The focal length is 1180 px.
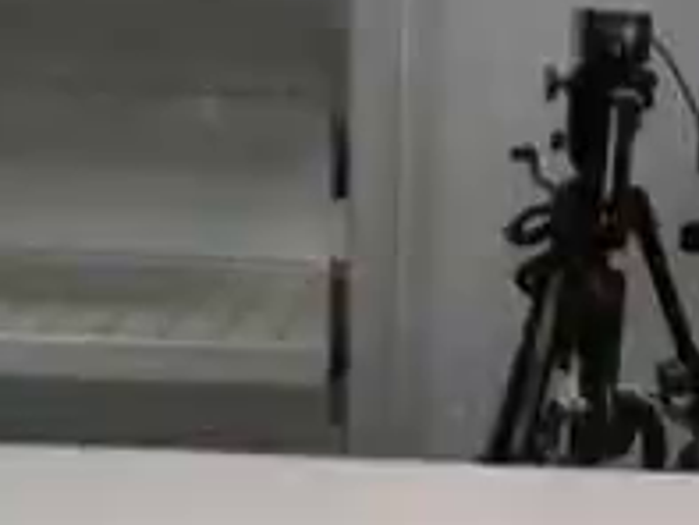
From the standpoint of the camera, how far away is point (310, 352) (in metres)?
1.158

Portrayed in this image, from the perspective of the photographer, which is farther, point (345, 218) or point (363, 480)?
point (345, 218)

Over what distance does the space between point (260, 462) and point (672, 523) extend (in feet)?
0.784

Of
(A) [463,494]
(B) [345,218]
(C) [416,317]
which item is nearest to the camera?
(A) [463,494]

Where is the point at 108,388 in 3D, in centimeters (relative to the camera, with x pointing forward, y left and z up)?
(157.4, 30.2, -16.5)

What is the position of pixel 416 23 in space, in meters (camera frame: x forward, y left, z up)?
(1.638, -0.098, 0.317)

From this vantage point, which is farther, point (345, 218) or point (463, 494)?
point (345, 218)

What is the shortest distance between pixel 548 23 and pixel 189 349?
745mm

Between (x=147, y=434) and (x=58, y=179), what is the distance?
335mm

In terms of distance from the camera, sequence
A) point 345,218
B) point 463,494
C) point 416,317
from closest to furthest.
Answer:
point 463,494, point 345,218, point 416,317

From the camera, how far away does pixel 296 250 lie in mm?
1537

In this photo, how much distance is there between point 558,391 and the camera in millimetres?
1215

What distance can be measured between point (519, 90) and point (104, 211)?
56.5cm

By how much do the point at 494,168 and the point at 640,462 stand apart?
0.542 metres

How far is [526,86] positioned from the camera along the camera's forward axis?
1629mm

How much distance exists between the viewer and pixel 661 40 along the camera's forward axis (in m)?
1.629

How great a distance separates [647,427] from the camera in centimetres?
121.7

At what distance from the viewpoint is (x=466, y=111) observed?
1.641 meters

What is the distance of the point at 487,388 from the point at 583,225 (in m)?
0.547

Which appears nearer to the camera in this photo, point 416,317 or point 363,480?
point 363,480

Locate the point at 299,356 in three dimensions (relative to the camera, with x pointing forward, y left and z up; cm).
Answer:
(115.3, 4.4, -9.2)

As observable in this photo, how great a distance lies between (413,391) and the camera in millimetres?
1650

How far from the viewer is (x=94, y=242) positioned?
156.9cm
